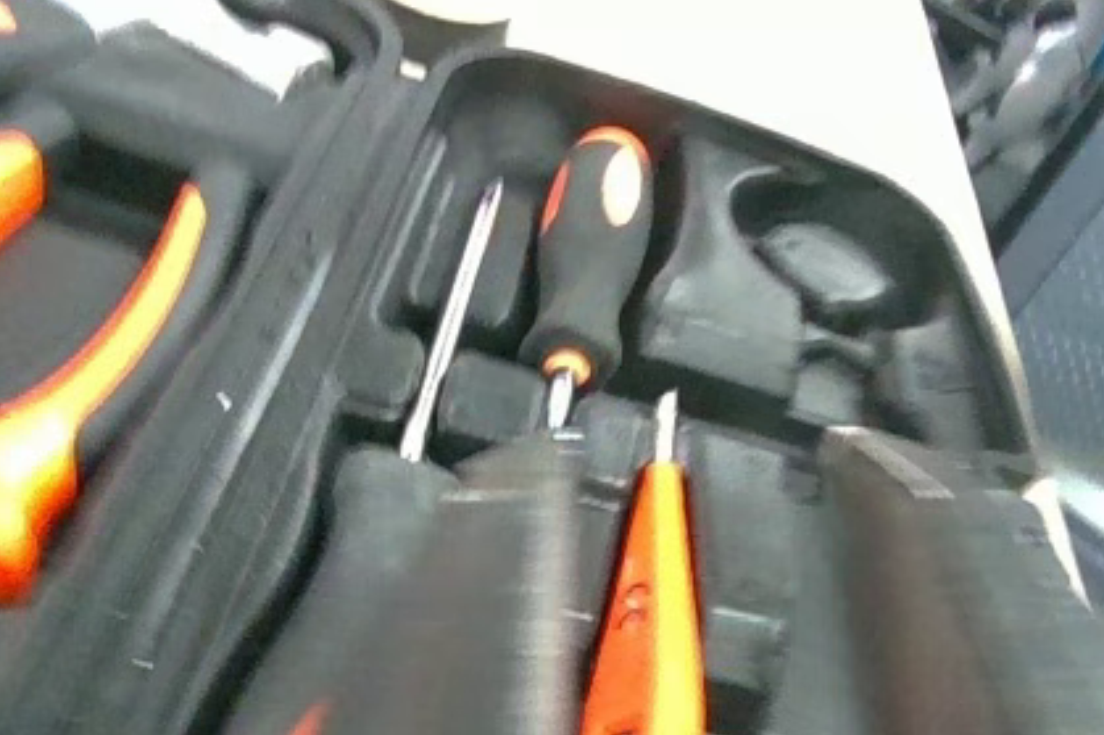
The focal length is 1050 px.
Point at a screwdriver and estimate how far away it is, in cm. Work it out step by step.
Position in the image: (596, 222)
Opposite edges: (538, 268), (631, 289)
Size in pixels = √((631 - 538)² + (289 - 268)²) = 95 px
Actual size ≈ 2.0 cm
Distance from the camera = focal length · actual size / size in pixels = 1050 · 2.0 / 95 = 22.1 cm
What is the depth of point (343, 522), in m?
0.152
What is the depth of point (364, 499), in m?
0.154
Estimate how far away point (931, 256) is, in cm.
26.6
